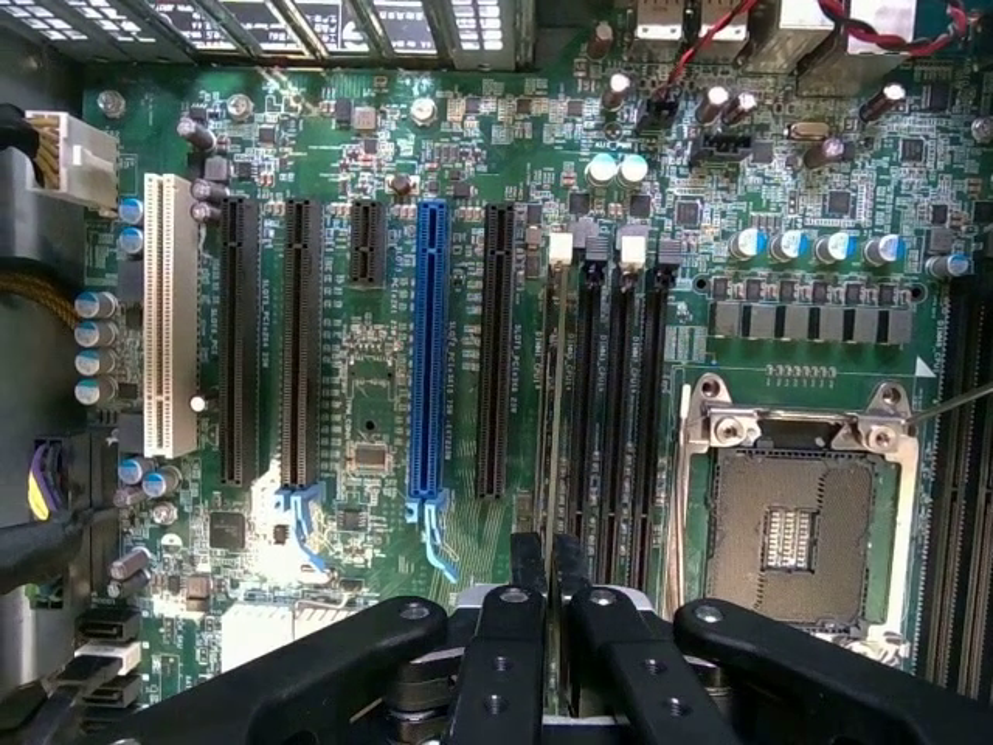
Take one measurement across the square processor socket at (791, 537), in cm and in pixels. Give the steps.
True span ≈ 5.0 cm
Endpoints: (710, 530), (868, 544)
Span in the image = √((868 - 710)² + (544 - 530)²) = 159 px
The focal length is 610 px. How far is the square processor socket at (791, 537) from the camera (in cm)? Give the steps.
Depth = focal length × true span / span in the image = 610 × 5.0 / 159 = 19.2 cm
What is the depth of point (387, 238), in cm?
19.0
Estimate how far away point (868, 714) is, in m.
0.078
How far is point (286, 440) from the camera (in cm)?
18.6
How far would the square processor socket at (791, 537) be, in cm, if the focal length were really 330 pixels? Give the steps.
Depth = focal length × true span / span in the image = 330 × 5.0 / 159 = 10.4 cm
